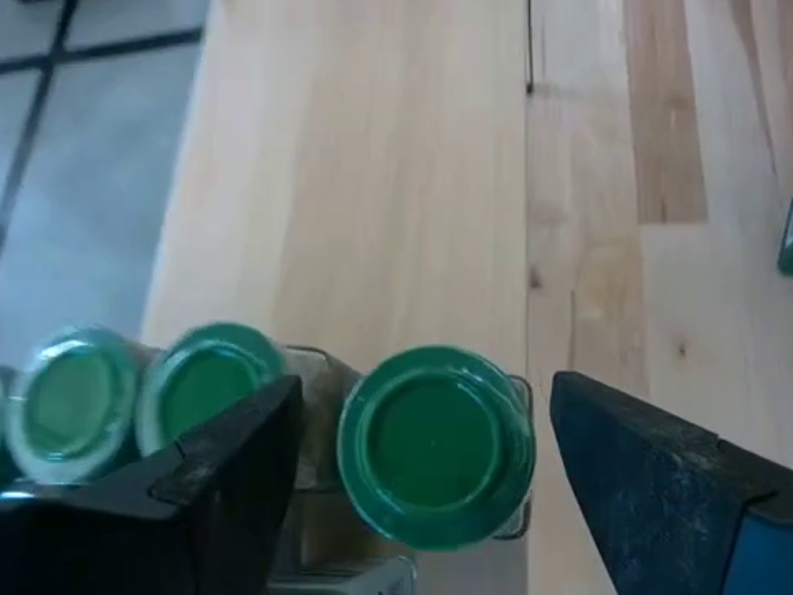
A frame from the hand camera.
Input: check: width of the round green-lidded jar < 3 centimetres?
Options: No | Yes
Output: No
Input: Is the shelf farther from the camera than the round green-lidded jar, or is it the other way around?
Options: the round green-lidded jar | the shelf
Output: the shelf
